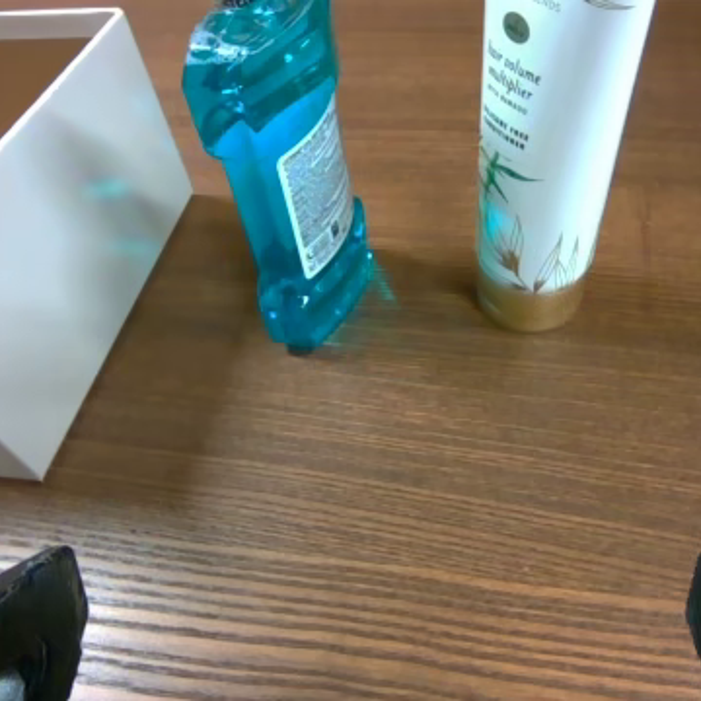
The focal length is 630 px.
> left or right of the jaws: the white tube at (x=550, y=147)
Right
> What is the forward (approach-axis) distance from the jaw tips to the white tube at (x=550, y=147)?
Roughly 146 mm
> What movement along the gripper's own three axes takes its tips to the blue bottle at (x=279, y=166)?
43 mm to the left, 38 mm up, 147 mm forward
